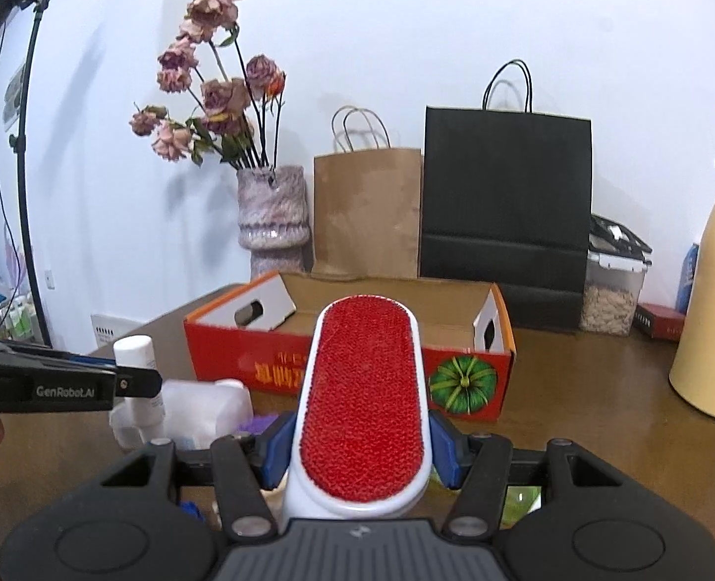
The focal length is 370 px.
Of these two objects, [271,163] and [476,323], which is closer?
[476,323]

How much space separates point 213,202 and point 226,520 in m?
0.84

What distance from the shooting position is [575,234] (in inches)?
17.93

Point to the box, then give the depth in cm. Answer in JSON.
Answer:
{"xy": [465, 365], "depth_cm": 28.6}

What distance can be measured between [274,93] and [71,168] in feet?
3.48

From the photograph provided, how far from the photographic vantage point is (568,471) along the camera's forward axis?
6.7cm

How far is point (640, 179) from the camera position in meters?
0.48

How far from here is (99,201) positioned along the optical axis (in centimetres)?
94.1

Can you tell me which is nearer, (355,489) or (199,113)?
(355,489)

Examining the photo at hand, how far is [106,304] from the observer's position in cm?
105.5

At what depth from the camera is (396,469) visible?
0.11 m

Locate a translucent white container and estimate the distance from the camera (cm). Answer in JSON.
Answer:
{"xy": [202, 410], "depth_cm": 25.7}

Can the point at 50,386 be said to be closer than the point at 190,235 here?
Yes

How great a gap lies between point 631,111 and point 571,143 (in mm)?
210

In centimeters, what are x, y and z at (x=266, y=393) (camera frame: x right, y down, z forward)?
(-9.2, 10.2, 35.2)

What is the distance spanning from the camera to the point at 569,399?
12.70 inches

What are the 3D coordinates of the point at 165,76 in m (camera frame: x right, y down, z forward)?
(-0.351, -0.408, 0.532)

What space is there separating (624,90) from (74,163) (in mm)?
1536

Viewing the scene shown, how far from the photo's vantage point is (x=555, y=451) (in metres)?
0.08

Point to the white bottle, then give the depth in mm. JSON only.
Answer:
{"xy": [136, 358], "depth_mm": 201}
